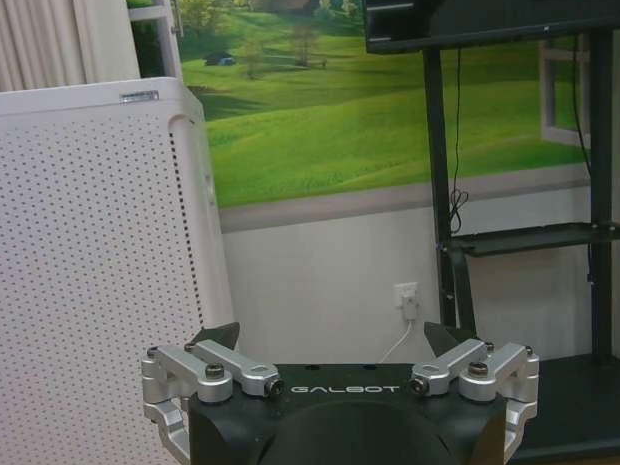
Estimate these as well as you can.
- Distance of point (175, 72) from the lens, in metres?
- 1.219 metres
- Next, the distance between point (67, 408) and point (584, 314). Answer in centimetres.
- 165.6 centimetres
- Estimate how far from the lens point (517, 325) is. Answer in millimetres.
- 1433 millimetres
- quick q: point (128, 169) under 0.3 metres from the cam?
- No
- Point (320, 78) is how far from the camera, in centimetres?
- 126.7 centimetres
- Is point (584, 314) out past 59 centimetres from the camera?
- Yes
